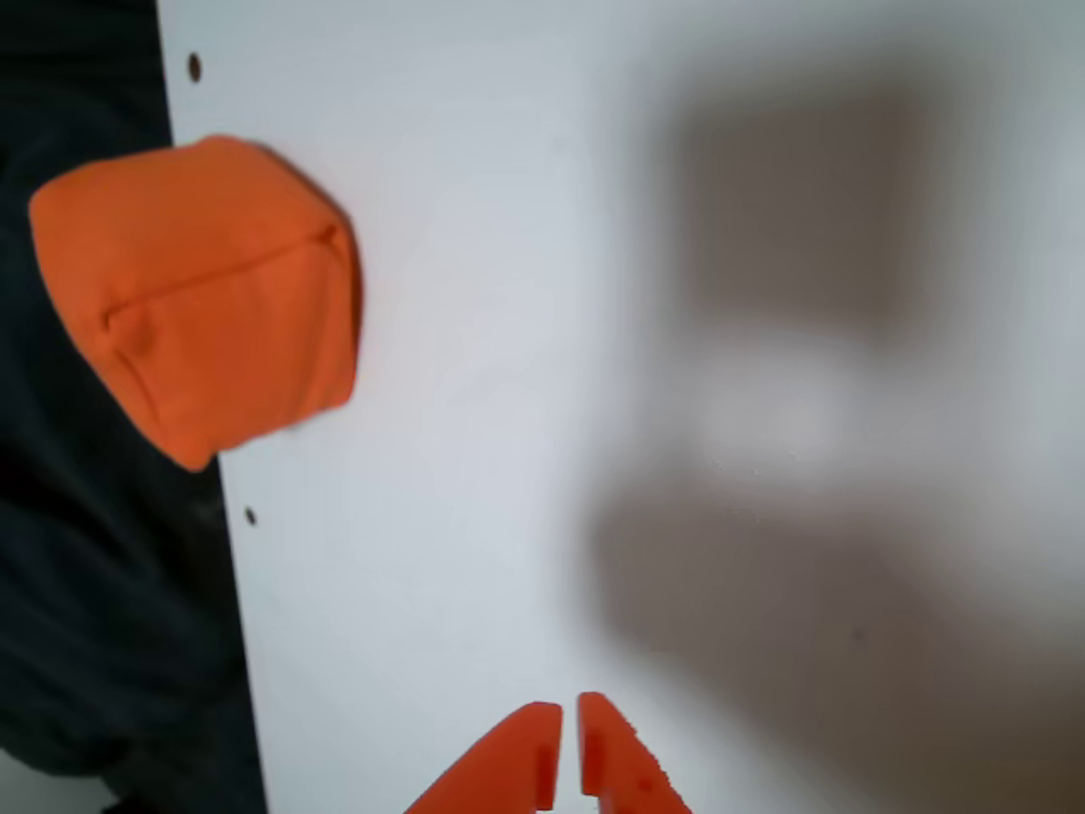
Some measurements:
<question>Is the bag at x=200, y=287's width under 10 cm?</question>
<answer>Yep.</answer>
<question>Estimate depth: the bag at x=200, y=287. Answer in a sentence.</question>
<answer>Along the camera's viewing axis, the bag at x=200, y=287 is 12.5 cm out.</answer>
